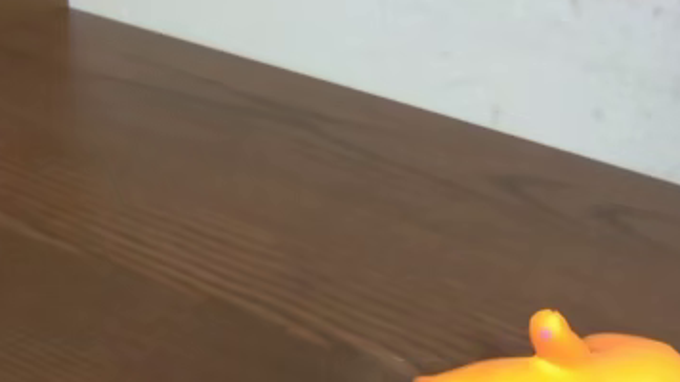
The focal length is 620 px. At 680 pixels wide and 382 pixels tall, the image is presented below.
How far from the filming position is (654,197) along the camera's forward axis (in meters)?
0.55

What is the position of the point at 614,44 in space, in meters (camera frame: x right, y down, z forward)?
(0.239, -0.126, 0.546)

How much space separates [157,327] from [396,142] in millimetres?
298

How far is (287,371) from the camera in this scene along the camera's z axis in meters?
0.32

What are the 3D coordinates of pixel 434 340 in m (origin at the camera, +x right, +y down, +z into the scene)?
(0.055, 0.087, 0.352)

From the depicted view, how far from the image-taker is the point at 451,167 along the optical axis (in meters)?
0.54

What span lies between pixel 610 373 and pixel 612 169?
371 mm

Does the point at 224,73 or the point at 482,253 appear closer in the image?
the point at 482,253

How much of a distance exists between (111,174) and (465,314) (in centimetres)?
26.7

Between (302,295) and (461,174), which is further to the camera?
(461,174)

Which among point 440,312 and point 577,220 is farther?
point 577,220

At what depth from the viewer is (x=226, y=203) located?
0.44m

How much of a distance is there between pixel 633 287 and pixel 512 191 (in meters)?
0.13

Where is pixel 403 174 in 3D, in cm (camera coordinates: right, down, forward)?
(5.3, -1.3, 51.5)

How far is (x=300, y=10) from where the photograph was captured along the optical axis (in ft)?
2.08

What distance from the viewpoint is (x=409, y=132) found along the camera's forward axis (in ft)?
1.92

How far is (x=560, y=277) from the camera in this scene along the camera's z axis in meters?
0.42

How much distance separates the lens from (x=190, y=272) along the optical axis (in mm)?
373

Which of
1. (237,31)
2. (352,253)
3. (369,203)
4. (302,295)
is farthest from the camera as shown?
(237,31)

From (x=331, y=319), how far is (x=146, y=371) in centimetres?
10.6

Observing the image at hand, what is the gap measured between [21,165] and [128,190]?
80mm

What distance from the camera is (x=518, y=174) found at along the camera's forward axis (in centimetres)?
54.5

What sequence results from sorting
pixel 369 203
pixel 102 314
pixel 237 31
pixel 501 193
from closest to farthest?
pixel 102 314
pixel 369 203
pixel 501 193
pixel 237 31
